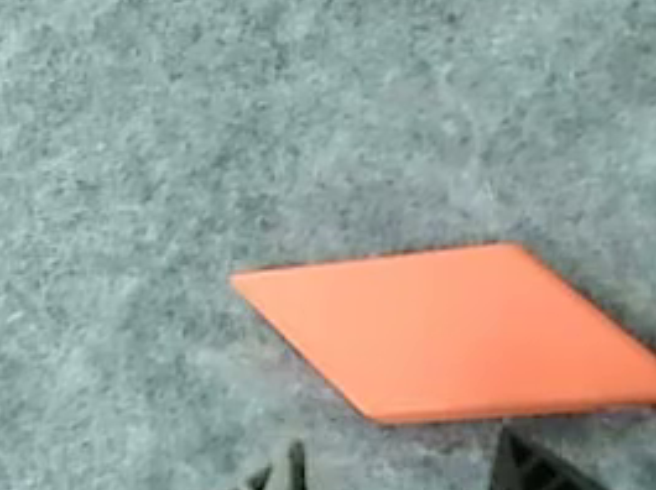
distance from camera to point (139, 397):
183 millimeters
point (70, 107) distance from viewpoint:
207 millimeters
estimated depth of point (233, 421):
175 millimeters
spatial distance point (233, 421) to point (516, 345):
48 millimeters
straight-line distance point (476, 407) to point (139, 397):
59 millimeters
3D distance between point (397, 392) and point (70, 107):
87 millimeters
lens-to-point (397, 392) distance:
158 millimeters
